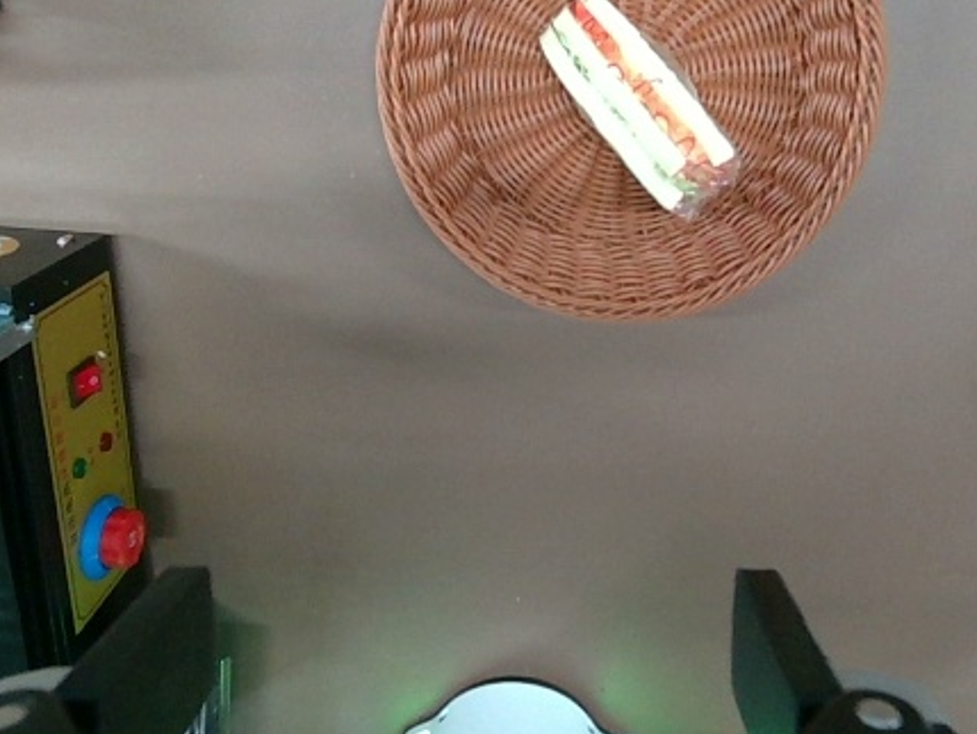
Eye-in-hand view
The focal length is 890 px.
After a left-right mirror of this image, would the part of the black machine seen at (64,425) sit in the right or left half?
right
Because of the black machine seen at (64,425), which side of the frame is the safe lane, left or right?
right
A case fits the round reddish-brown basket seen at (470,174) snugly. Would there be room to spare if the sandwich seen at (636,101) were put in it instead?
yes
